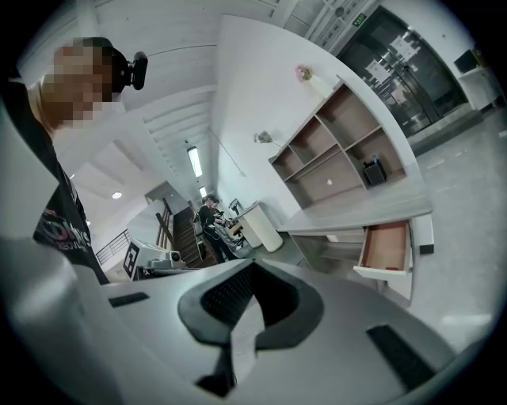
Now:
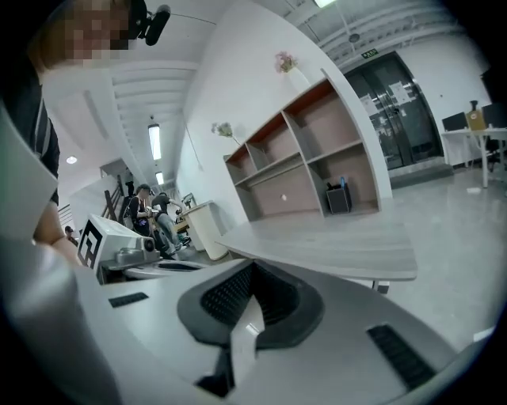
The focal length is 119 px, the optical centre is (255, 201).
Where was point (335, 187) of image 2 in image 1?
[370, 164]
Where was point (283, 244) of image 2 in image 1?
[340, 216]
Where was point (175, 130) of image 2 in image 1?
[209, 147]
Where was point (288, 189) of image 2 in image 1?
[332, 174]
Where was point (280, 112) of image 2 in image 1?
[314, 116]
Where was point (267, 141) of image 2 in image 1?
[304, 138]
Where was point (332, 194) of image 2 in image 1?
[369, 170]
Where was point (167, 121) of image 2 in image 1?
[201, 141]
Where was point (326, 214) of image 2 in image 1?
[368, 187]
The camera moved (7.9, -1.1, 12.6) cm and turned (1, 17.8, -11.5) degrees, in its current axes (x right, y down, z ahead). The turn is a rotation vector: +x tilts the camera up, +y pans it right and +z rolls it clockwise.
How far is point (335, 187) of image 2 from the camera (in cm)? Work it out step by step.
Same point in image 1: (370, 164)
Lens distortion: too large to triangulate
Depth ≈ 32.6 cm
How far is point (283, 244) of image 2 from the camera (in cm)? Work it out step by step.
Same point in image 1: (340, 216)
Lens distortion: too large to triangulate
Depth ≈ 29.9 cm
